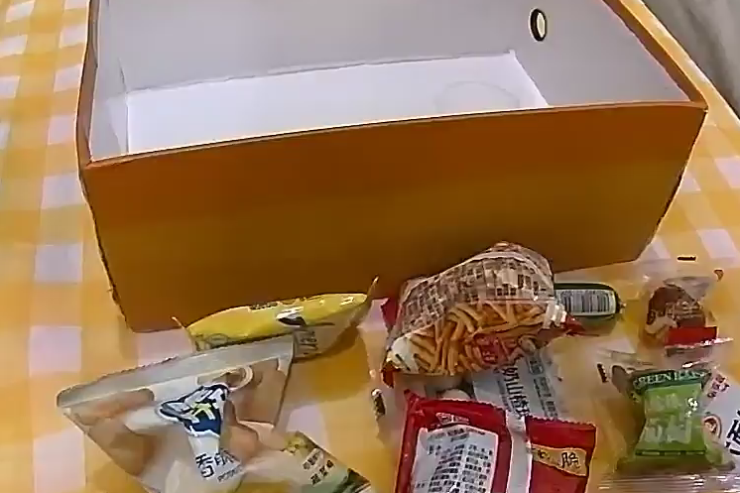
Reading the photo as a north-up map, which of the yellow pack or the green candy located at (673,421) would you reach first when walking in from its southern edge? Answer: the green candy
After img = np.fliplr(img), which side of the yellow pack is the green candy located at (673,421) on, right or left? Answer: left
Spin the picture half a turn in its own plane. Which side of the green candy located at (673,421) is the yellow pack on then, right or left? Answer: right
